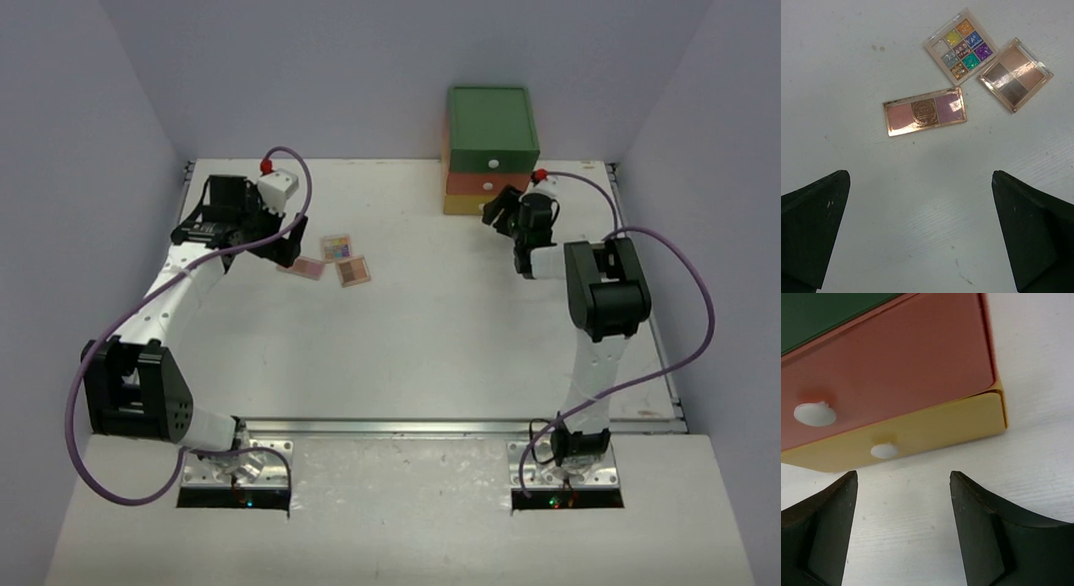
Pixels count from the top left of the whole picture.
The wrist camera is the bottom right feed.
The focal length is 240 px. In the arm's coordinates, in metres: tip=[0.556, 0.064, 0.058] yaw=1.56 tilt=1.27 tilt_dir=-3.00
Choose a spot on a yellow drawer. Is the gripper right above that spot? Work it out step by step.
Yellow drawer: pixel (921, 430)
Going straight down, the gripper lands at: (936, 494)
Error right in the picture ≈ 0.008 m, after correcting for the viewing angle (in raw pixels, the point is left of the landing spot)
Error up in the picture ≈ 0.038 m
Picture right, in the arm's axes = (cos(yaw), sin(yaw)) = (cos(1.56), sin(1.56)) = (0.011, 1.000)
Picture up, in the arm's axes = (-sin(yaw), cos(yaw)) = (-1.000, 0.011)
Move = error right * picture right + error up * picture up = 0.008 * (0.011, 1.000) + 0.038 * (-1.000, 0.011) = (-0.038, 0.008) m
Target = tip + move = (0.556, 0.064) + (-0.038, 0.008) = (0.518, 0.072) m
Length of the move = sqrt((-0.038)^2 + 0.008^2) = 0.039 m
Lined up (within 0.02 m)? 0.039 >= 0.02, so no
